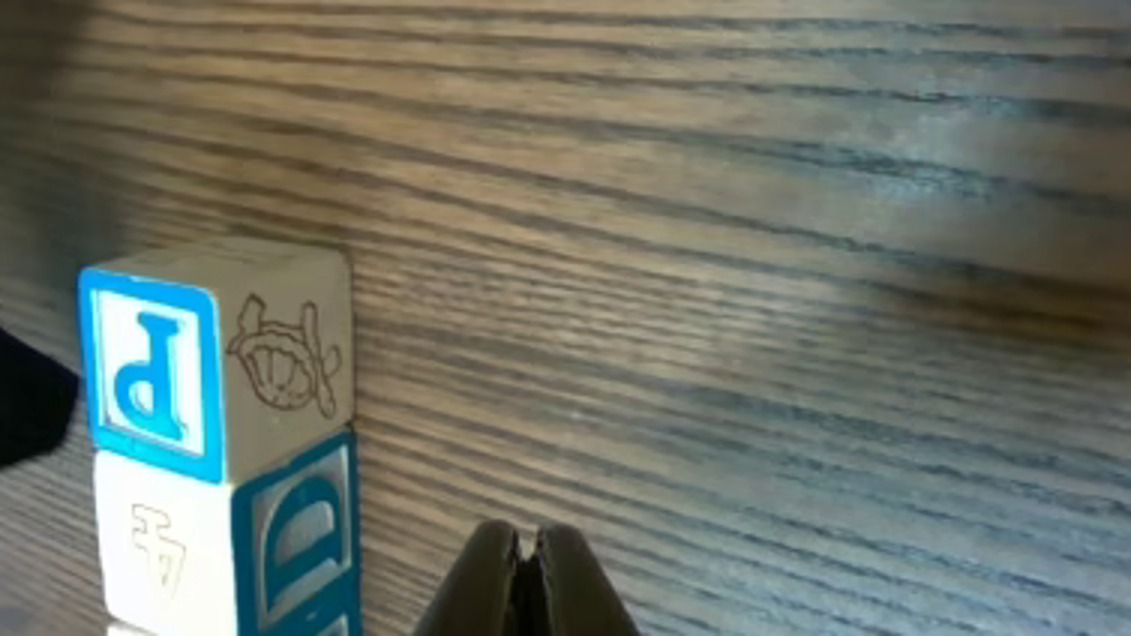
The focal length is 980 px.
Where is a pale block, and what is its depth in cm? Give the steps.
Position in the image: (214, 319)
Endpoints: (85, 367), (352, 353)
Size in pixels = √((352 − 85)² + (367 − 353)²) = 267 px
Real size ≈ 4.1 cm
Depth = focal length × real size ÷ size in pixels = 980 × 4.1 ÷ 267 = 15.0 cm
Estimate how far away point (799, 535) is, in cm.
13.1
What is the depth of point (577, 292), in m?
0.142
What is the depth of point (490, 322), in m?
0.150
